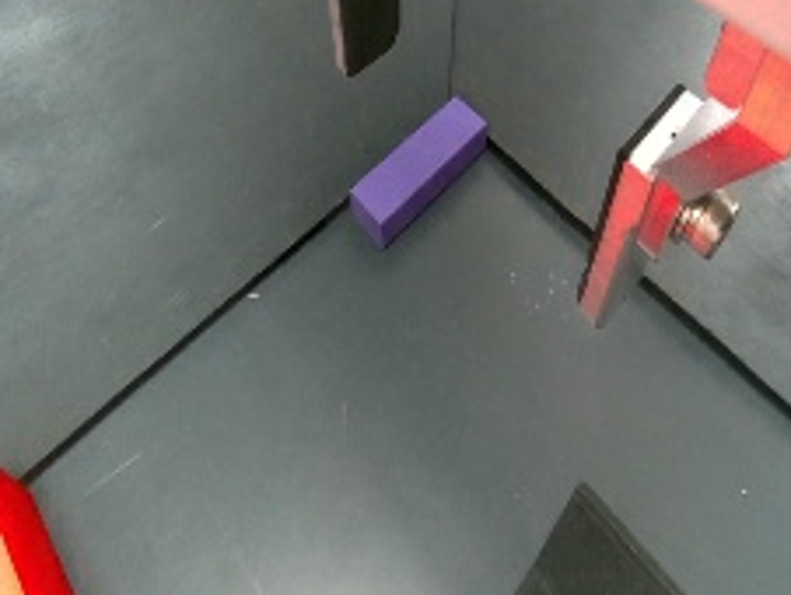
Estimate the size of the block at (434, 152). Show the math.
True span ≈ 10.2 cm
Edge pixels: (362, 225), (474, 113)
Span in the image = sqrt((474 - 362)^2 + (225 - 113)^2) = 158 px
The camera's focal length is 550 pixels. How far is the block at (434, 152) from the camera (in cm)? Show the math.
Distance from the camera = focal length * true span / span in the image = 550 * 10.2 / 158 = 35.5 cm
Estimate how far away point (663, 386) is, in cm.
31.7
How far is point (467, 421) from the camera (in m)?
0.31
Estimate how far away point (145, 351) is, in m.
0.31
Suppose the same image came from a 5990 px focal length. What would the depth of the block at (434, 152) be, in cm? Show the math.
Distance from the camera = focal length * true span / span in the image = 5990 * 10.2 / 158 = 386.7 cm
